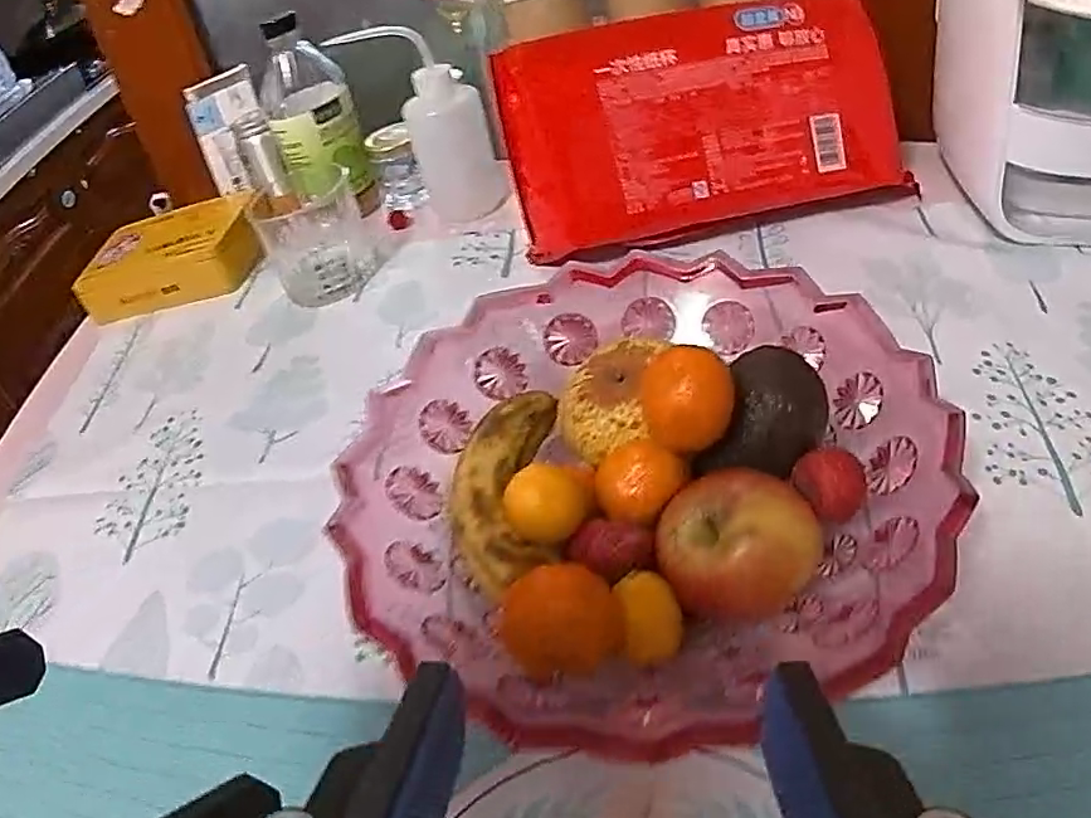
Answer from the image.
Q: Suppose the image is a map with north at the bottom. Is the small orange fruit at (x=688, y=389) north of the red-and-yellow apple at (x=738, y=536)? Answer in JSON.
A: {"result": "no"}
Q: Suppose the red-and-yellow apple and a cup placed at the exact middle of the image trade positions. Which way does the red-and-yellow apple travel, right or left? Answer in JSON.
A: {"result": "left"}
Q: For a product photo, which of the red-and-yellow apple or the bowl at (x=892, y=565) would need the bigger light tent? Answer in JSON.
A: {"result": "the bowl"}
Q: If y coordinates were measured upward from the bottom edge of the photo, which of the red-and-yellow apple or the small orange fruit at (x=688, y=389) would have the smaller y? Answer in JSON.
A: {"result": "the red-and-yellow apple"}
